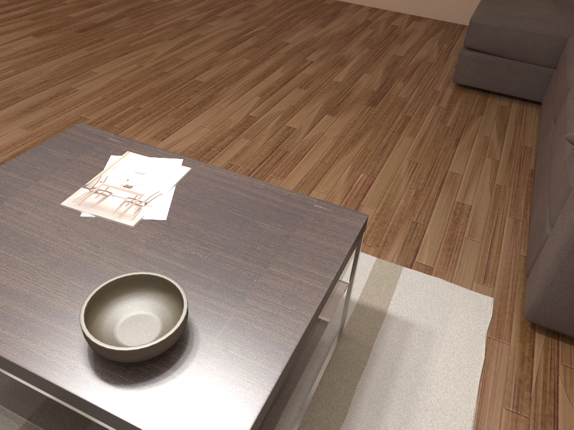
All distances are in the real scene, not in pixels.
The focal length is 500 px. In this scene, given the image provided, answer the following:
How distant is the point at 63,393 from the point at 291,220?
735 mm

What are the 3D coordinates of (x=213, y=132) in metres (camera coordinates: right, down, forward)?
(-0.44, -0.49, 2.98)

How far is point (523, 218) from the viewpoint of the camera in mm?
2512

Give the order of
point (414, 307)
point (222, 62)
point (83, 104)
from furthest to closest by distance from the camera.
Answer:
point (222, 62) → point (83, 104) → point (414, 307)

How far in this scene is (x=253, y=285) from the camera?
1.23 metres

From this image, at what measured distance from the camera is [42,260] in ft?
4.10

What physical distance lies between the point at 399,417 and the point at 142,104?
249cm

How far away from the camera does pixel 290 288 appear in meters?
1.24

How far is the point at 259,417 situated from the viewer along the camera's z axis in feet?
3.19

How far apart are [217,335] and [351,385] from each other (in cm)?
73

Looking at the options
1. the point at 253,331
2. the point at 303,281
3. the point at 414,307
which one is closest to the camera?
the point at 253,331

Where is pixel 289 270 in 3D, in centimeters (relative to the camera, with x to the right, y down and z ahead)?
(1, 14, 129)

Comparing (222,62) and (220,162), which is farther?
(222,62)

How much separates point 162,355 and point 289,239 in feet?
1.59

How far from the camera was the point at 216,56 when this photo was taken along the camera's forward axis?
3978 millimetres

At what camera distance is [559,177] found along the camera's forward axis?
2.00m

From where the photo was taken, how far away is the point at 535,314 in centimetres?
184

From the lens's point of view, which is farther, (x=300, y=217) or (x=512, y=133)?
(x=512, y=133)

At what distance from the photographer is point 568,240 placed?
5.37 feet

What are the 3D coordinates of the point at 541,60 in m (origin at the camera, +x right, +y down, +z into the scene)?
(1.75, -1.07, 3.43)

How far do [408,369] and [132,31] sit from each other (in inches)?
149

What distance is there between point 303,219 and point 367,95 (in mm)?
2358

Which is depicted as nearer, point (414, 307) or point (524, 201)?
point (414, 307)
